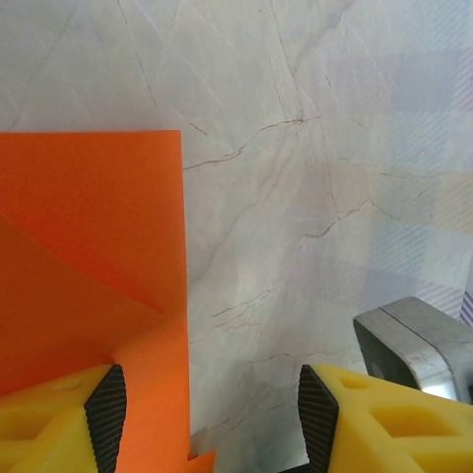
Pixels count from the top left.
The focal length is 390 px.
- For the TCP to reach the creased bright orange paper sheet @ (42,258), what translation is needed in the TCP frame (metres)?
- 0.033 m to the left, 0.035 m up, 0.001 m back
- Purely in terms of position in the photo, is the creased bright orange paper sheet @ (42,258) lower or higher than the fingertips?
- higher
